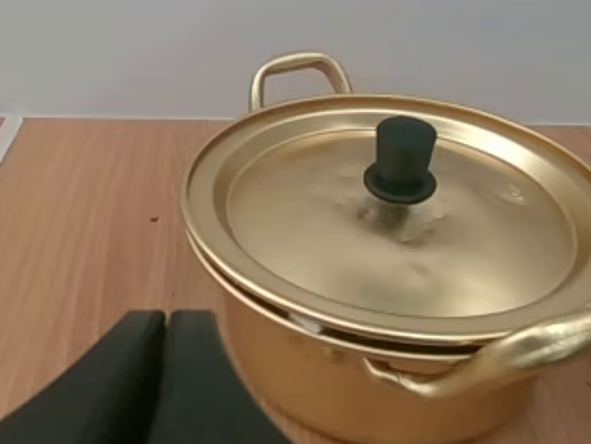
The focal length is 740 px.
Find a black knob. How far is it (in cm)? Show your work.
Position in the image: (398, 160)
Opposite edges: (398, 204), (402, 116)
Size in pixels = sqrt((402 - 398)^2 + (204 - 116)^2) = 88 px
Real size: about 3.3 cm
Distance from the camera = focal length * real size / size in pixels = 740 * 3.3 / 88 = 27.8 cm
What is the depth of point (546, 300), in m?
0.232
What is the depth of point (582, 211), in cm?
28.0
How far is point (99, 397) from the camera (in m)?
0.087
